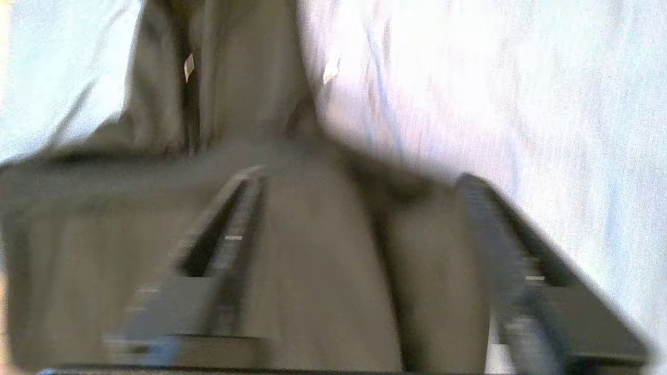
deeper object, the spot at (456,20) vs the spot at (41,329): The spot at (41,329).
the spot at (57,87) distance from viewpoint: 438 mm.
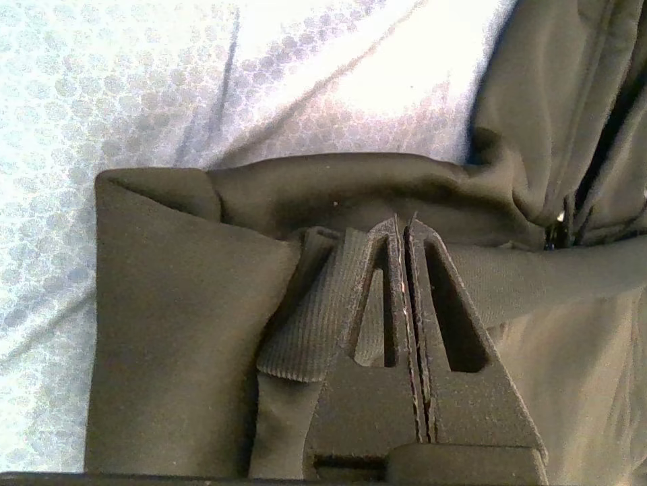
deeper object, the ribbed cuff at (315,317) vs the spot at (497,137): The spot at (497,137).
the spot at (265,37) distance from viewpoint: 189 mm.
